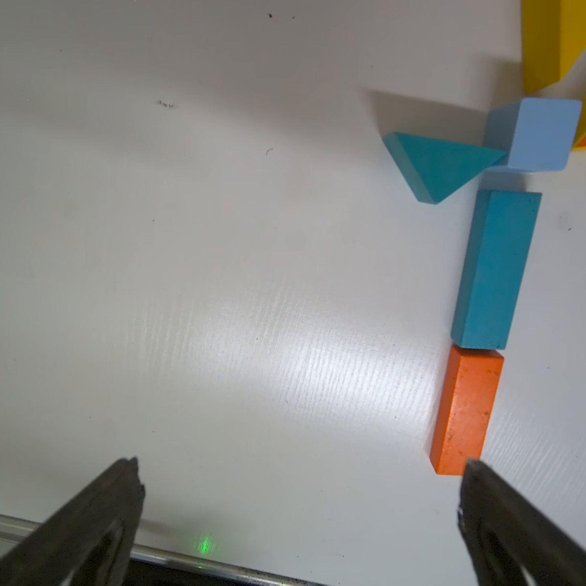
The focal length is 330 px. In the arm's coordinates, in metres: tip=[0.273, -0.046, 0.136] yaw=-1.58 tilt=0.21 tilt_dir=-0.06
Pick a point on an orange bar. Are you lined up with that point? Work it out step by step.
Orange bar: at (475, 367)
Where the gripper would land: (298, 320)
Gap right in the image ≈ 0.113 m
Gap up in the image ≈ -0.024 m
Image right, in the arm's axes = (cos(yaw), sin(yaw)) = (cos(-1.58), sin(-1.58)) = (-0.009, -1.000)
Image up, in the arm's axes = (-sin(yaw), cos(yaw)) = (1.000, -0.009)
Move = gap right × image right + gap up × image up = 0.113 × (-0.009, -1.000) + (-0.024) × (1.000, -0.009) = (-0.025, -0.113) m
Goal = tip + move = (0.273, -0.046) + (-0.025, -0.113) = (0.248, -0.159) m
Length of the move = √((-0.025)² + (-0.113)²) = 0.116 m
Lined up (within 0.02 m)? 0.116 ≥ 0.02, so no
